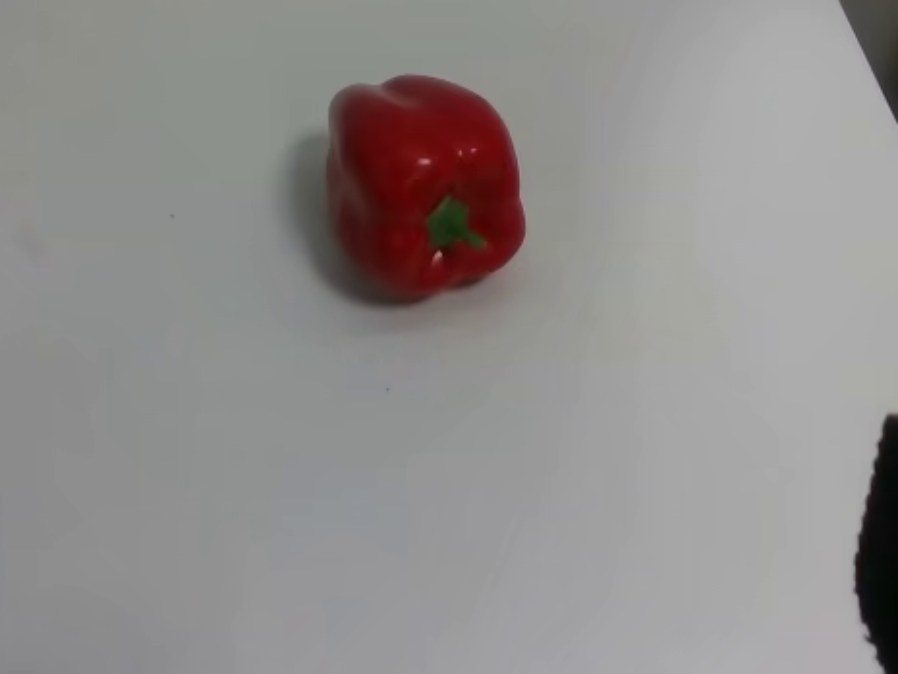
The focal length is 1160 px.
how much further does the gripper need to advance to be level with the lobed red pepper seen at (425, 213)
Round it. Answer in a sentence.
Looking down the gripper's axis, the fingertips are behind the lobed red pepper seen at (425, 213) by 0.29 m.
